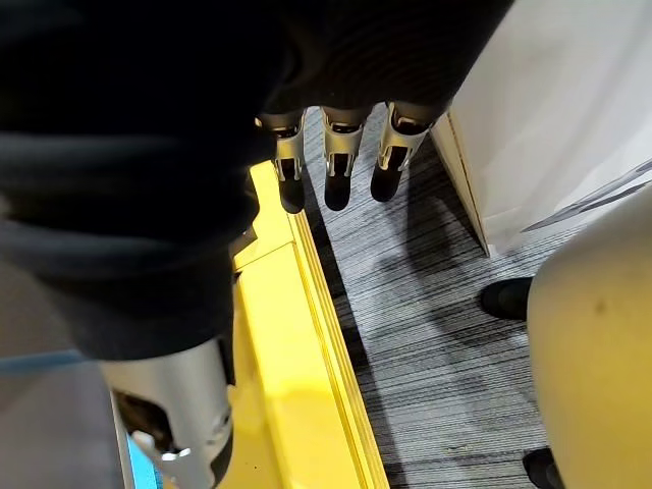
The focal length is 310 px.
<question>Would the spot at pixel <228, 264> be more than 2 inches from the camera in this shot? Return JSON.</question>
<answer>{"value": true}</answer>
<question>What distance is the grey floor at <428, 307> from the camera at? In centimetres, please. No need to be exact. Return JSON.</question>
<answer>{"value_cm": 58}</answer>
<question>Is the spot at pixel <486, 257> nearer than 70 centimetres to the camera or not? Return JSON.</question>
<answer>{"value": true}</answer>
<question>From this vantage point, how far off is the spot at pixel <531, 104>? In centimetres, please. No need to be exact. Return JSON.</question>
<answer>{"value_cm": 15}</answer>
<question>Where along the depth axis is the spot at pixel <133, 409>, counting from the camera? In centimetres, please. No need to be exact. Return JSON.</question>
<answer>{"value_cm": 7}</answer>
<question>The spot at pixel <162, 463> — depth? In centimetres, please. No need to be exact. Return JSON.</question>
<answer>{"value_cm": 7}</answer>
